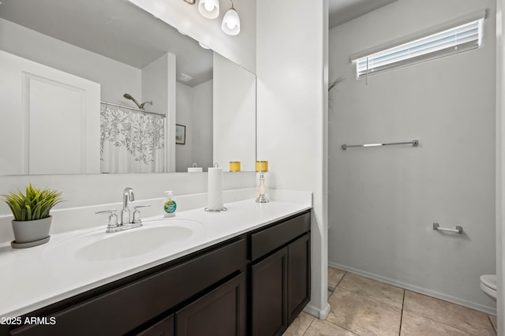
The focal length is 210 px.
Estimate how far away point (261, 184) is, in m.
1.760
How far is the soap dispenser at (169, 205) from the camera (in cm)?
121.0
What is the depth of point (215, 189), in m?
1.390
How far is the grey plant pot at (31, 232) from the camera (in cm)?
75.0
